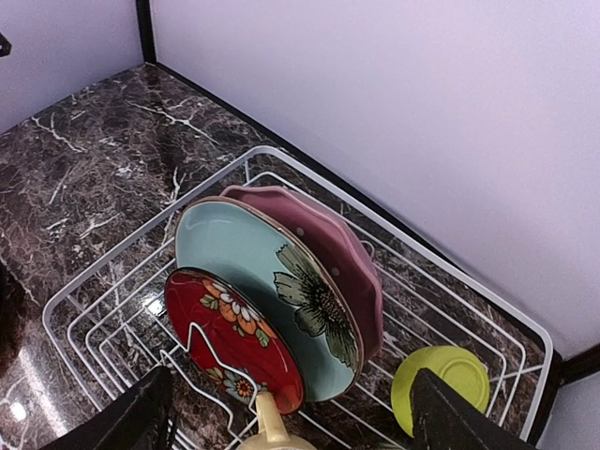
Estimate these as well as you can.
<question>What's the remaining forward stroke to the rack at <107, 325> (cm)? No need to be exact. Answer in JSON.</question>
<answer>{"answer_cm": 18}</answer>
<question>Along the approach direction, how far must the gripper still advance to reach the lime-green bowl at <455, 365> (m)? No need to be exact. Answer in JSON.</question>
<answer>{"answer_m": 0.12}</answer>
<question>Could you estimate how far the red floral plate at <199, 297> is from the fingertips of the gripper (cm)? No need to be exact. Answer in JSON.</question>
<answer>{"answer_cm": 19}</answer>
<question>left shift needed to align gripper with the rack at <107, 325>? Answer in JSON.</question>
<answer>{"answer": true}</answer>
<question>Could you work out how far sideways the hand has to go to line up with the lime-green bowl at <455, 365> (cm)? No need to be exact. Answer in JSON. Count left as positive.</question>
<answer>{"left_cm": -16}</answer>
